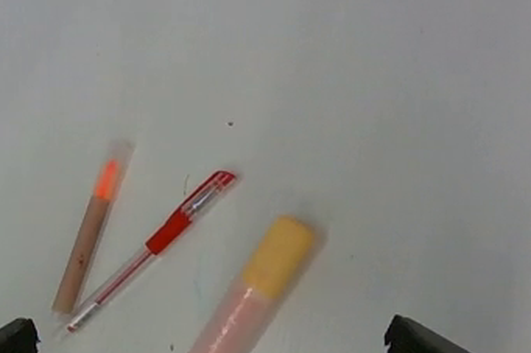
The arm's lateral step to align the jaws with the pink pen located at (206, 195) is 0.4 centimetres left.
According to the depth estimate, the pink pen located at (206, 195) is 35.5 centimetres from the camera.
